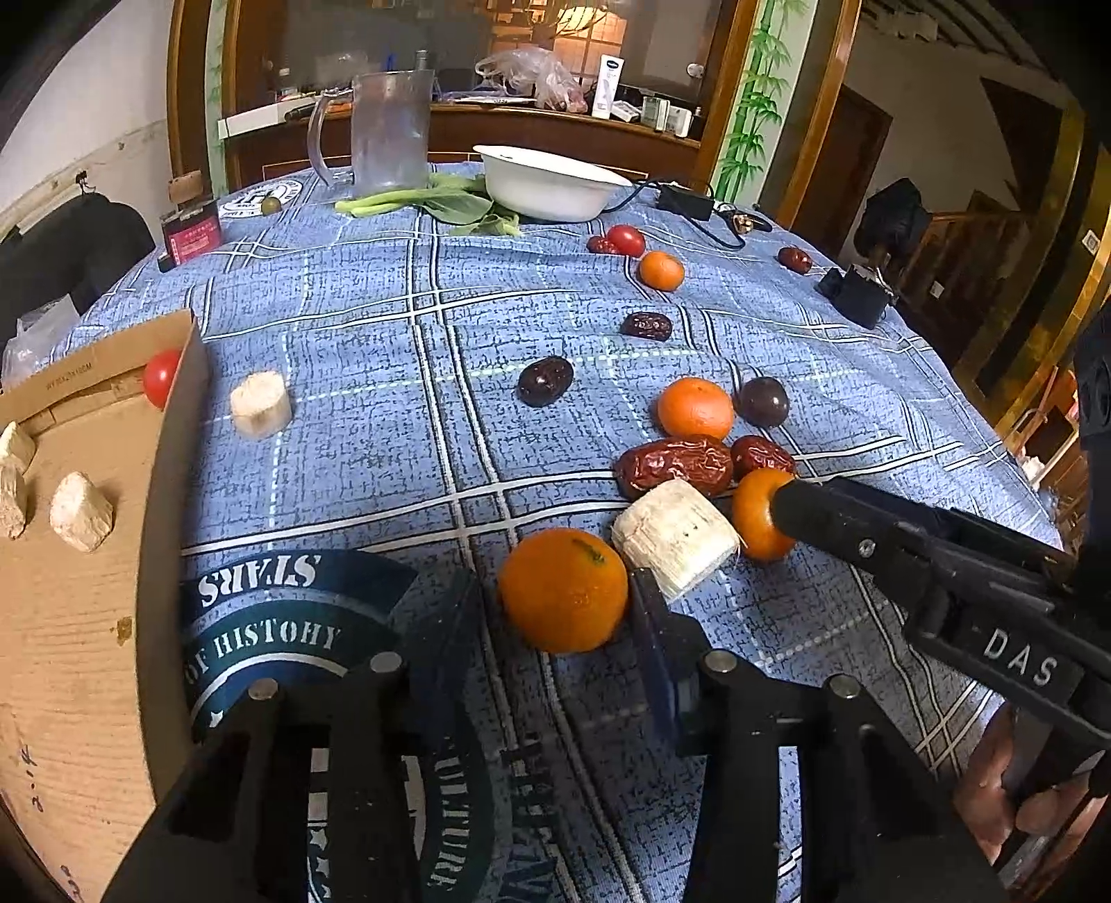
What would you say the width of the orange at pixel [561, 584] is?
roughly 0.033 m
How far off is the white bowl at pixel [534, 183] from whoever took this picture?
roughly 0.297 m
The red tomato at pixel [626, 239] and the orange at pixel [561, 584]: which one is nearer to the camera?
the orange
